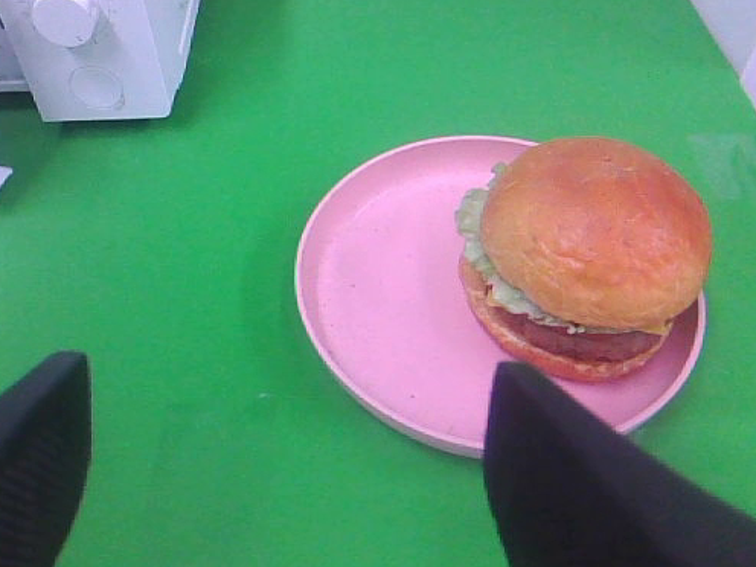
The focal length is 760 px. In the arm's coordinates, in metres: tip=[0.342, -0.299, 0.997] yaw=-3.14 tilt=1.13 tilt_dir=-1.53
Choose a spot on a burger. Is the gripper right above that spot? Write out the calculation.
Burger: pixel (584, 256)
Spot straight below the gripper: below the picture
Gap right in the picture ≈ 0.120 m
Gap up in the picture ≈ 0.155 m
Picture right, in the arm's axes = (cos(yaw), sin(yaw)) = (cos(-3.14), sin(-3.14)) = (-1.000, -0.002)
Picture up, in the arm's axes = (-sin(yaw), cos(yaw)) = (0.002, -1.000)
Move = gap right × picture right + gap up × picture up = 0.120 × (-1.000, -0.002) + 0.155 × (0.002, -1.000) = (-0.120, -0.155) m
New position = tip + move = (0.342, -0.299) + (-0.120, -0.155) = (0.222, -0.454) m
Length of the move = √((-0.120)² + (-0.155)²) = 0.196 m
Lined up (within 0.02 m)? 0.196 ≥ 0.02, so no
